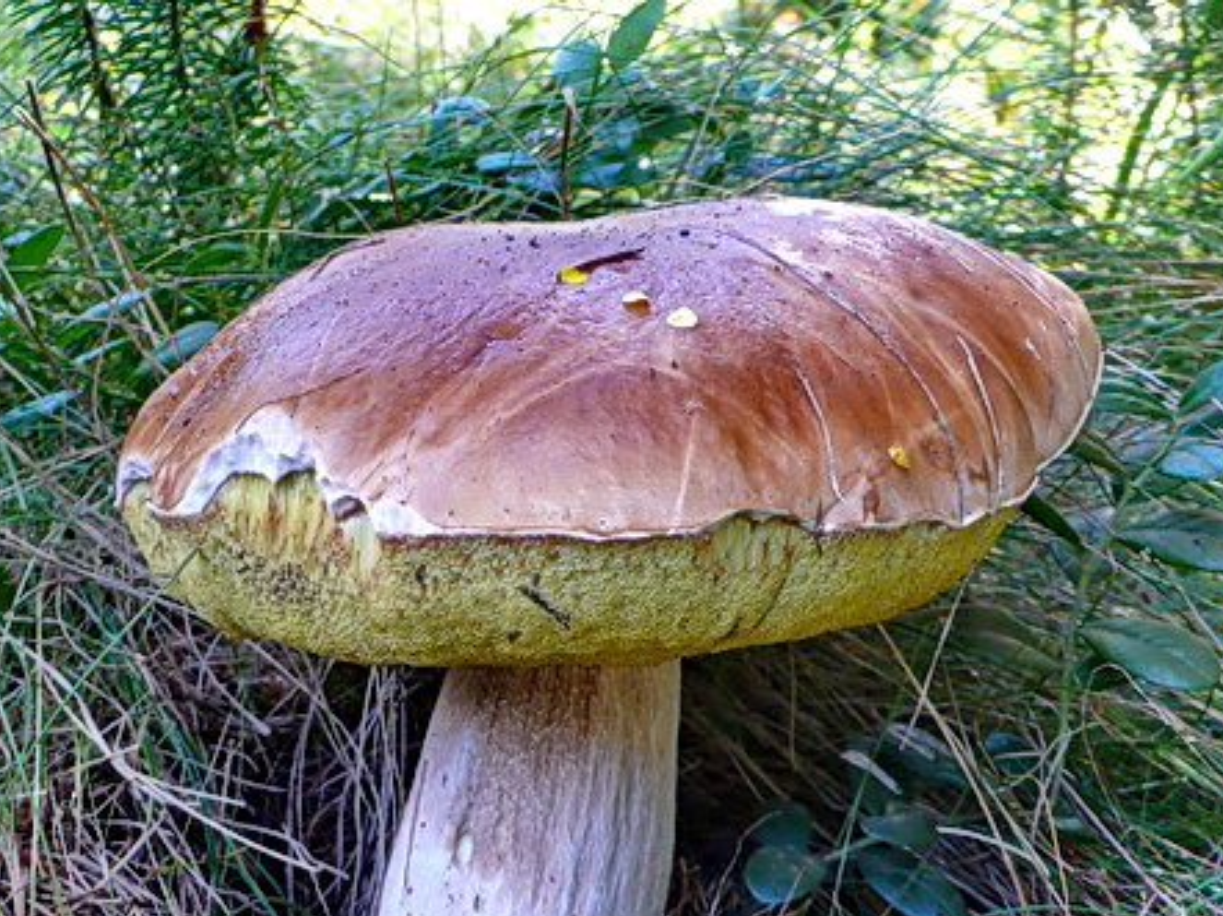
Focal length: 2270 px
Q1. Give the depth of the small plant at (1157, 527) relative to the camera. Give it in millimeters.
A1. 394

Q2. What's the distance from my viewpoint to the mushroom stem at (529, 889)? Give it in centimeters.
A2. 37.7

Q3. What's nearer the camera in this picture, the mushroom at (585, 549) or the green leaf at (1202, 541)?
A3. mushroom

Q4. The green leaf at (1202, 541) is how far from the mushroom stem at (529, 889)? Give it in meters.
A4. 0.129

